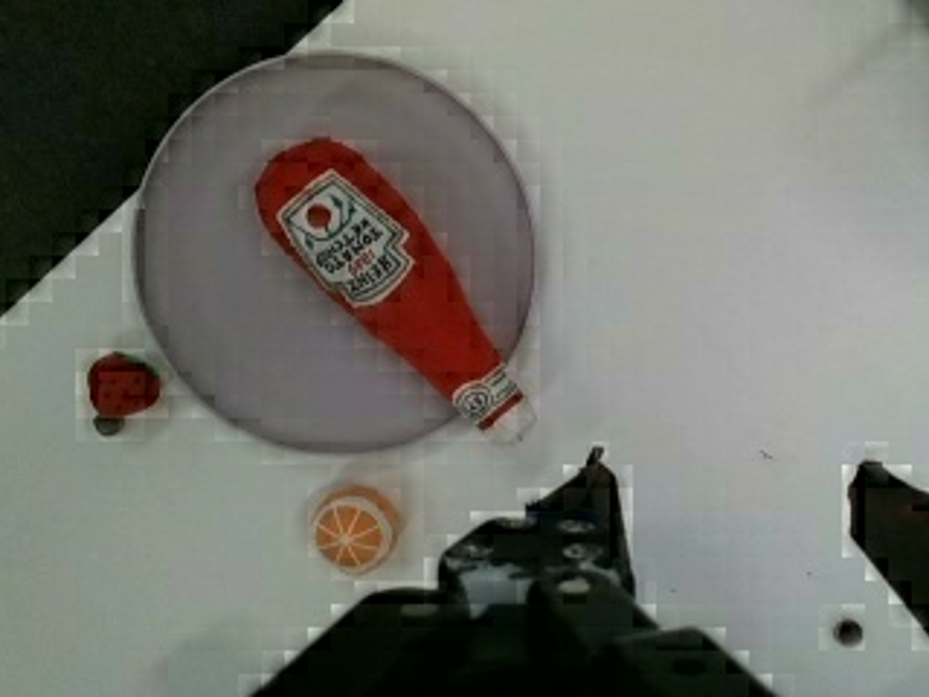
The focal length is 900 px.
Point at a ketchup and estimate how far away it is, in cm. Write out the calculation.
Pixel: (393, 286)
Edges: (276, 156), (533, 412)
Size in the image = sqrt((533 - 276)^2 + (412 - 156)^2) = 363 px
Physical size ≈ 21.1 cm
Distance = focal length * physical size / size in the image = 900 * 21.1 / 363 = 52.3 cm
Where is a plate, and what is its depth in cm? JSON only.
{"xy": [213, 361], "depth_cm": 55.1}
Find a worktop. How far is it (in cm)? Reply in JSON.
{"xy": [750, 245], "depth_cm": 55.4}
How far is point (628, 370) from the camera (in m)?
0.556
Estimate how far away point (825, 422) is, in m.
0.559
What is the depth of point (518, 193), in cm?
54.9
